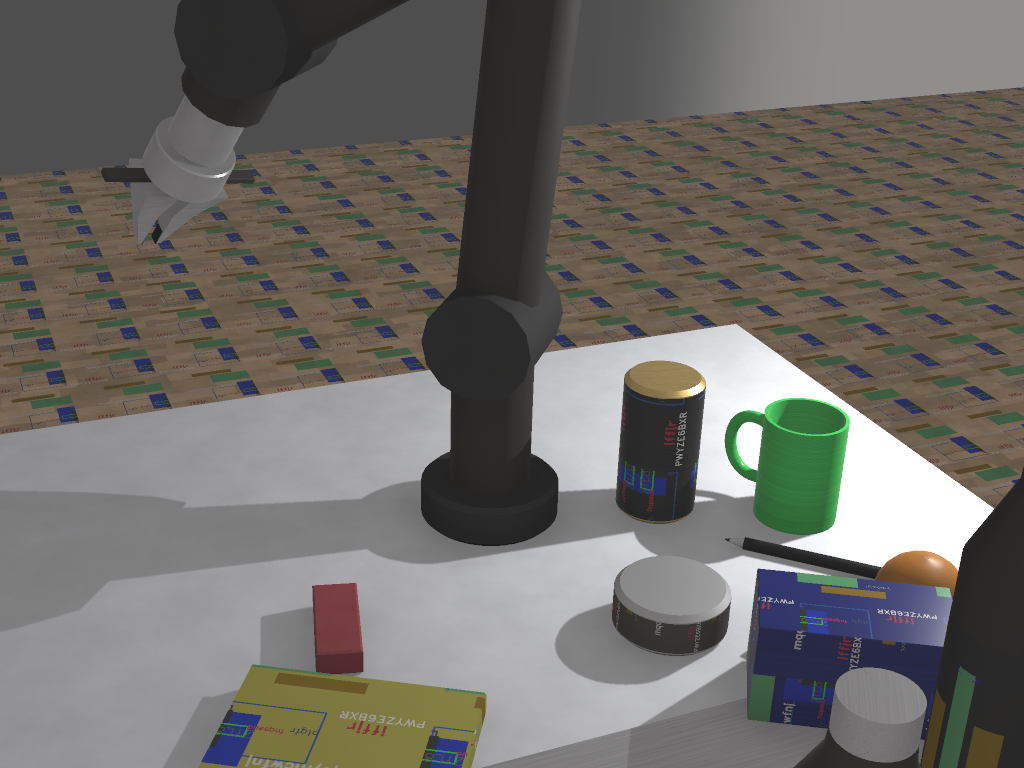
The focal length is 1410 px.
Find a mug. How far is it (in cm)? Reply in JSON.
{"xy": [795, 463], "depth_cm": 113.1}
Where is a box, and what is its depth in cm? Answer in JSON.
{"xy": [837, 640], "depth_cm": 90.2}
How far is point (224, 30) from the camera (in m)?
0.973
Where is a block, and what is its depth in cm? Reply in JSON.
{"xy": [337, 629], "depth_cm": 98.8}
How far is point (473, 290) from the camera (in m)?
1.057
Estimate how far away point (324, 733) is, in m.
0.894
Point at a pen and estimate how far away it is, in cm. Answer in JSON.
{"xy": [806, 557], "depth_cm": 111.2}
